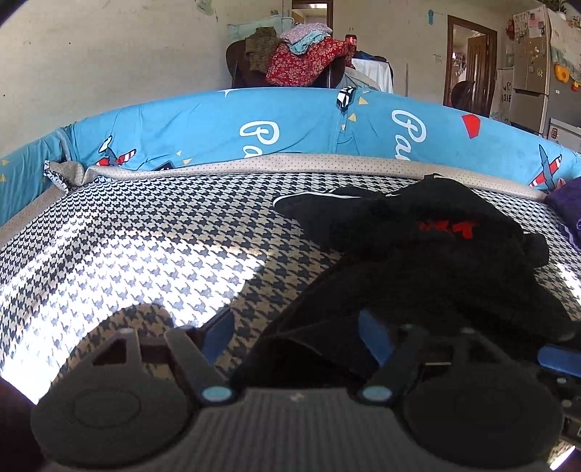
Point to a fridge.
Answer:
(537, 73)

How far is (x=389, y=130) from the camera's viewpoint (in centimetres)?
50.6

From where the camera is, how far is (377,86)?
3.629 feet

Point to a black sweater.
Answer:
(436, 254)

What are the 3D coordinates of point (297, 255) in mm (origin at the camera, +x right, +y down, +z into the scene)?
(1, 6, 323)

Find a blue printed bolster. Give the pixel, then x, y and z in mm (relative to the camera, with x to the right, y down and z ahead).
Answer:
[291, 123], at (-12, -257, 509)

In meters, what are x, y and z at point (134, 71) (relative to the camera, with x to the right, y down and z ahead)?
(-0.638, -0.705, 0.746)

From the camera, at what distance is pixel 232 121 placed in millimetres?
508

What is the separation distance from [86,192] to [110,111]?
235mm

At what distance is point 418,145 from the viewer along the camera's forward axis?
20.12 inches

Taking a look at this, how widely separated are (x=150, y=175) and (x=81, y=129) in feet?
1.01

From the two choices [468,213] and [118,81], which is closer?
[468,213]

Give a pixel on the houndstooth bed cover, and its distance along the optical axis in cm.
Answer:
[145, 236], 34.6 cm

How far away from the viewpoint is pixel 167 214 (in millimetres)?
393

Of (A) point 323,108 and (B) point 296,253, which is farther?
(A) point 323,108

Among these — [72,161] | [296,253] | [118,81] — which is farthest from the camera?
[118,81]

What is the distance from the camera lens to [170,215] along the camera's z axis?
1.290 feet

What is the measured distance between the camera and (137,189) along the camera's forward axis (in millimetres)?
470

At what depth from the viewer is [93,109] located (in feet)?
2.07

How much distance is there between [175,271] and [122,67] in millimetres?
961

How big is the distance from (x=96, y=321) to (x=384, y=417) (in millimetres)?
284
